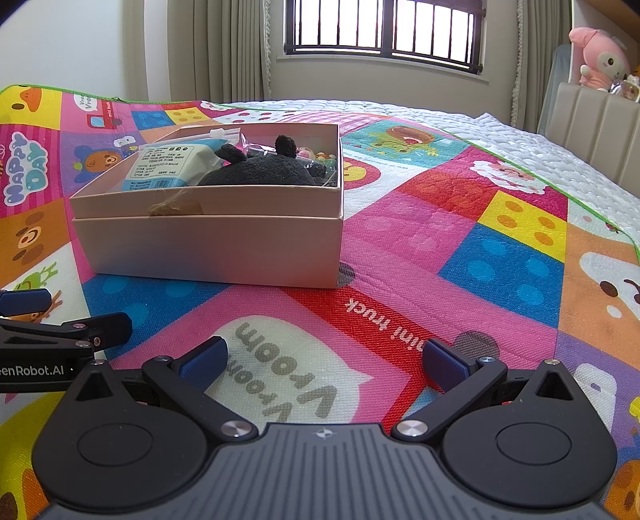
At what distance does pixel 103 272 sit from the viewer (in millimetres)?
190

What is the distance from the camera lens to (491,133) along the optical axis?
0.776 metres

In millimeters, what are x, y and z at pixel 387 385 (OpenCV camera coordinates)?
(29, 54, 130)

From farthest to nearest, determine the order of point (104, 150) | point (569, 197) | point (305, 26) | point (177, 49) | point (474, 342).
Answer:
point (305, 26) → point (177, 49) → point (104, 150) → point (569, 197) → point (474, 342)

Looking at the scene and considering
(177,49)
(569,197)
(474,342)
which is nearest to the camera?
(474,342)

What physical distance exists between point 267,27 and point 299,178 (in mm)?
2031

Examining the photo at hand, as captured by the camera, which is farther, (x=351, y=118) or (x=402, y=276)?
(x=351, y=118)

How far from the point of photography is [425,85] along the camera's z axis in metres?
1.699

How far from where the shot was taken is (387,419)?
0.116 metres

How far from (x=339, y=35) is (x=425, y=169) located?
75.32 inches

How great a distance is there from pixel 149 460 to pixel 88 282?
215 millimetres

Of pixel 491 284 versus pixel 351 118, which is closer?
pixel 491 284

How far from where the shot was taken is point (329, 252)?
0.171 m

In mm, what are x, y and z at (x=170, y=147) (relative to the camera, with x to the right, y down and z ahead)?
(-121, -96, 198)

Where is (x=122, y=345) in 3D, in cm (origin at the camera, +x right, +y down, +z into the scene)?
(-11.9, 4.4, 14.2)

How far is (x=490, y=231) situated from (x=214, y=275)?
0.236 metres

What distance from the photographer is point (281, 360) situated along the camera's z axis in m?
0.143

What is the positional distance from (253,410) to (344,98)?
211.3cm

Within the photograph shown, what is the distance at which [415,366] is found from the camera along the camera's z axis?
140mm

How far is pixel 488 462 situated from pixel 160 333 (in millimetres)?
169

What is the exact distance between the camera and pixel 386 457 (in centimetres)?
4.6

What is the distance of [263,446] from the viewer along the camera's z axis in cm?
5.0

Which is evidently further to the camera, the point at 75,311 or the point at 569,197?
the point at 569,197
